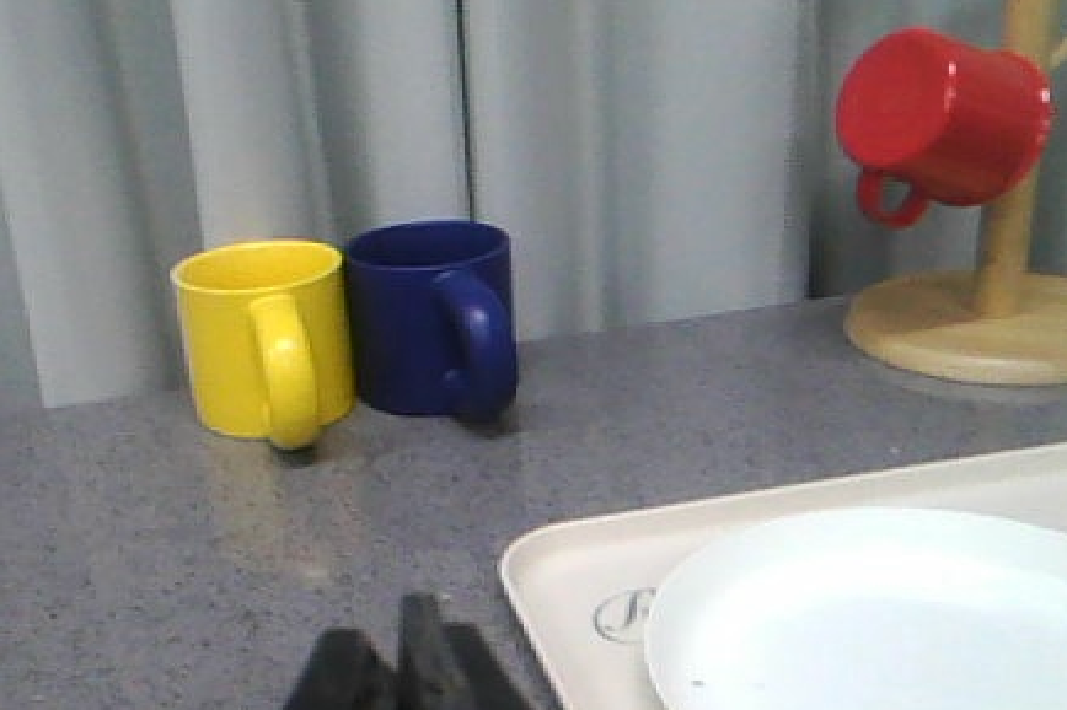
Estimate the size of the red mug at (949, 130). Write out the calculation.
Actual size: about 8.8 cm
Endpoints: (919, 27), (971, 204)
Size in the image = sqrt((971 - 919)^2 + (204 - 27)^2) = 184 px
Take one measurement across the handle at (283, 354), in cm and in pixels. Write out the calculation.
Actual size: about 7.5 cm
Endpoints: (274, 295), (298, 448)
Size in the image = sqrt((298 - 274)^2 + (448 - 295)^2) = 155 px
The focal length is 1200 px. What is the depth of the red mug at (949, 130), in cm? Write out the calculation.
Distance = focal length * actual size / size in the image = 1200 * 8.8 / 184 = 57.4 cm
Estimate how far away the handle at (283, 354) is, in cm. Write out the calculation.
Distance = focal length * actual size / size in the image = 1200 * 7.5 / 155 = 58.1 cm
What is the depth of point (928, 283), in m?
0.706
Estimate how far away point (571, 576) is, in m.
0.475
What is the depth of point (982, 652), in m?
0.405
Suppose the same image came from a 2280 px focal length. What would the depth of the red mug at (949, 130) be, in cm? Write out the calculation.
Distance = focal length * actual size / size in the image = 2280 * 8.8 / 184 = 109.0 cm
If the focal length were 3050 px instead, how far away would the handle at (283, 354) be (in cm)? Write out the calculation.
Distance = focal length * actual size / size in the image = 3050 * 7.5 / 155 = 147.6 cm
